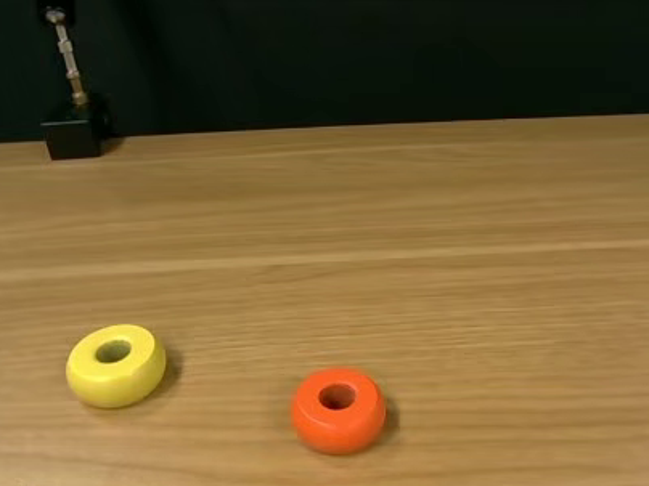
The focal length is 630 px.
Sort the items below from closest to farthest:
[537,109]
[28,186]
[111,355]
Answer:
1. [111,355]
2. [28,186]
3. [537,109]

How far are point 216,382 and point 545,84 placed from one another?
19.76 inches

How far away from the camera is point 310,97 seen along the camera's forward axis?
0.681 metres

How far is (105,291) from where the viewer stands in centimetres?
39.9

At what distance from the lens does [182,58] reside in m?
0.671

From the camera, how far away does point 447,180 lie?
0.506m

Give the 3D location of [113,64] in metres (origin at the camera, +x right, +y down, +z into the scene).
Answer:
(-0.222, -0.187, 0.679)

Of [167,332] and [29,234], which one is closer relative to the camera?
[167,332]

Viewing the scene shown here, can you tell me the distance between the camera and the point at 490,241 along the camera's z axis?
426mm

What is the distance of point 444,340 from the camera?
0.341 meters

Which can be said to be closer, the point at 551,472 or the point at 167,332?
the point at 551,472

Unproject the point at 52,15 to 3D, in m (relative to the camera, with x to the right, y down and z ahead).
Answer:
(-0.238, -0.199, 0.567)

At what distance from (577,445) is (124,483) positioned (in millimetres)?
205

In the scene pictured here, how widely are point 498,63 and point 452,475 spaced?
1.632 feet

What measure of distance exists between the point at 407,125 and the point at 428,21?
113mm

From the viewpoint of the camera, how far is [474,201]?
18.69 inches

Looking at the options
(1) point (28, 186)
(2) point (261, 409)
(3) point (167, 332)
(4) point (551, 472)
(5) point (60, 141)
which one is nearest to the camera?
(4) point (551, 472)

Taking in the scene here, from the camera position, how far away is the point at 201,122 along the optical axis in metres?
0.702

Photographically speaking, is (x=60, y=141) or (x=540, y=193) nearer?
(x=540, y=193)

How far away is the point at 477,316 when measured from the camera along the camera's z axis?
357mm

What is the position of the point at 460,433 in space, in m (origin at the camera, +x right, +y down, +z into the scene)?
(0.063, 0.089, 0.283)

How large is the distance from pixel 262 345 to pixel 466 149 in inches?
11.80

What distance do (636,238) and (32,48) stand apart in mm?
613
